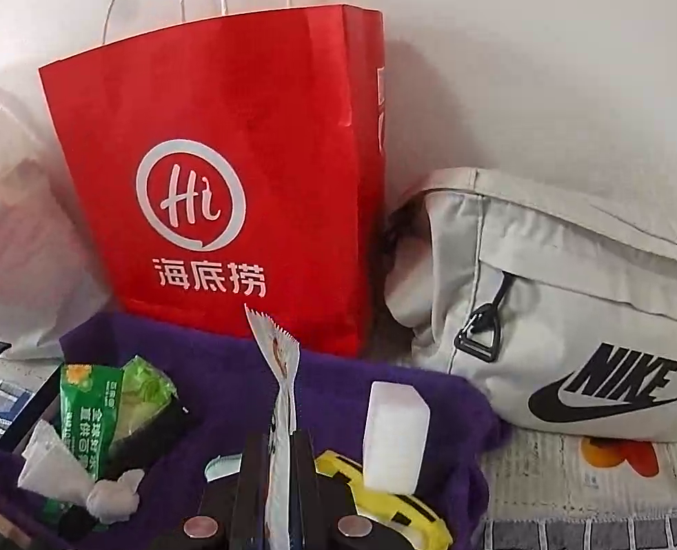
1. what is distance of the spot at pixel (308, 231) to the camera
272 mm
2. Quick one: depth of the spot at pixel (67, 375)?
267 mm
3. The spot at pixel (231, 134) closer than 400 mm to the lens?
yes
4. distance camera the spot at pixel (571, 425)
273 mm
